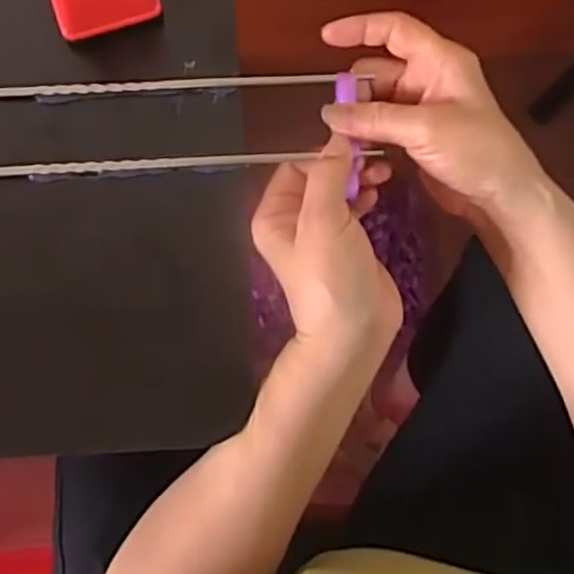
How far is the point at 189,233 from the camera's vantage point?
0.400m

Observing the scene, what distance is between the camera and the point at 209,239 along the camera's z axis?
40.3 cm

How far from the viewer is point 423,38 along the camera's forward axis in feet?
1.300

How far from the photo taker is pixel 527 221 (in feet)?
1.313

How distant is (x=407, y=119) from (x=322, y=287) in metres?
0.103

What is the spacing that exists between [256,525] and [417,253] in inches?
29.44

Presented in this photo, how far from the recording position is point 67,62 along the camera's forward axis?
41.8cm

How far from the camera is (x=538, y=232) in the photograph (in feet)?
1.314

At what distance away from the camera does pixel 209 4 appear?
42.9 cm

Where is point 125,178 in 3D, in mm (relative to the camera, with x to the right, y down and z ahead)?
(-92, -63, 401)

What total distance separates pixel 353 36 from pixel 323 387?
199 mm

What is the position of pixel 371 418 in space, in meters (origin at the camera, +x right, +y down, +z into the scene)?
(0.103, 0.157, 0.957)

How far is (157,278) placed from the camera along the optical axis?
39.7cm

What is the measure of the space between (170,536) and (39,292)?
0.146 metres

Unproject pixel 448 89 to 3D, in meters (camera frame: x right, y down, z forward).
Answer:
(0.089, -0.111, 0.394)

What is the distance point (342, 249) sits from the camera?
367 millimetres
